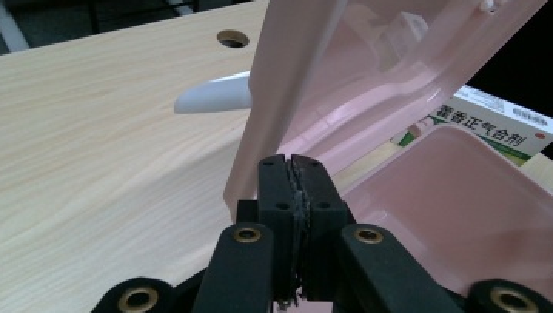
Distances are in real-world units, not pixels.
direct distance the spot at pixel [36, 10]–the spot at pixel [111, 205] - 163.6cm
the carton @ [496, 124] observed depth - 37.7cm
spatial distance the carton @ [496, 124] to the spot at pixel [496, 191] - 13.8cm
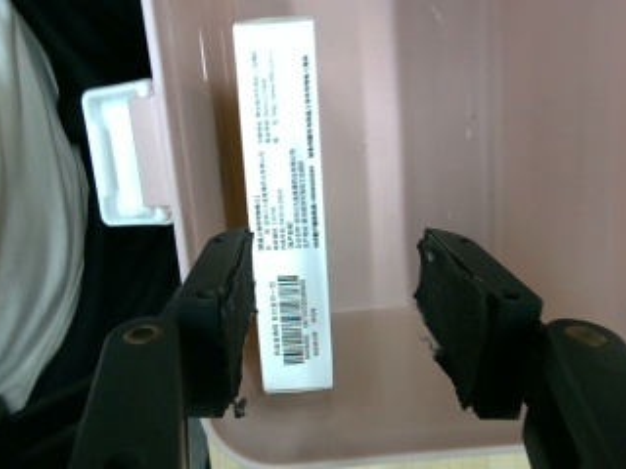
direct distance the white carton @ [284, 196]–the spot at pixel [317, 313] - 4.7cm
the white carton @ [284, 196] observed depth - 15.7cm
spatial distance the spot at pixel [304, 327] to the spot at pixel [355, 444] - 4.5cm
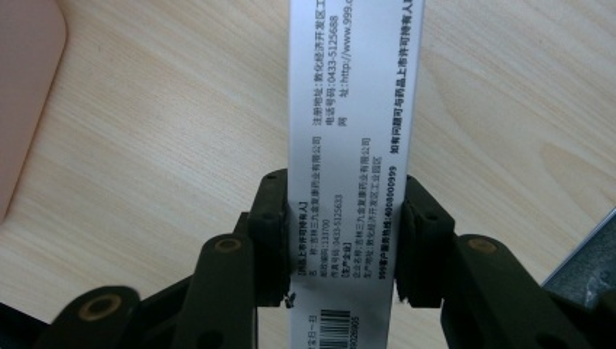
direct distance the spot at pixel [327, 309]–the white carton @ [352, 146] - 4.7cm
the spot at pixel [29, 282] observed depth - 19.5cm
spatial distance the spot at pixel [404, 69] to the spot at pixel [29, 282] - 24.8cm
